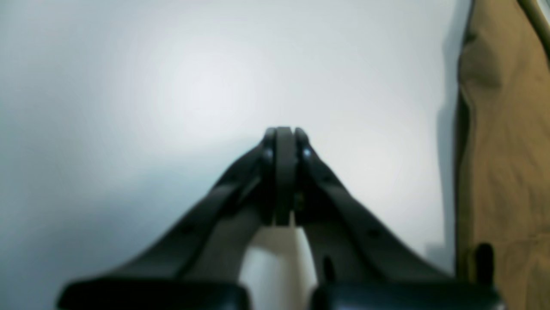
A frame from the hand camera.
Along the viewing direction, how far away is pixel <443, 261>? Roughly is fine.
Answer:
0.16 m
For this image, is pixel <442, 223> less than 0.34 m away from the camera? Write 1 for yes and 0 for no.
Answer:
1
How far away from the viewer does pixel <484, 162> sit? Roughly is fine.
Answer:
0.17 m
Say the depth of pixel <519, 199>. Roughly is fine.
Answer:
0.17 m
